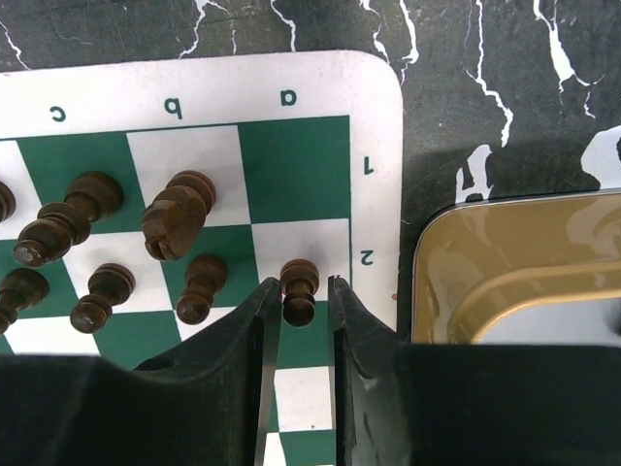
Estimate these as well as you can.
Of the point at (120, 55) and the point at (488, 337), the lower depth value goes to the point at (120, 55).
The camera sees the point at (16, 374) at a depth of 3.3 centimeters.
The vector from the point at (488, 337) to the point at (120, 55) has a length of 17.5 centimeters.
